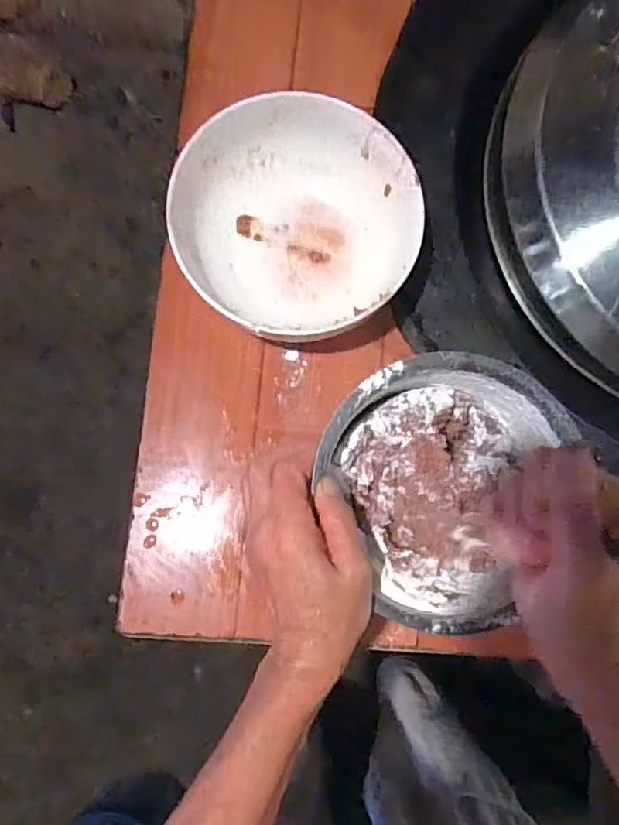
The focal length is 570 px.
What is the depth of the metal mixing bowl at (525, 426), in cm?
38.7
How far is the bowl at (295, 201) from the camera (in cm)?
45.4
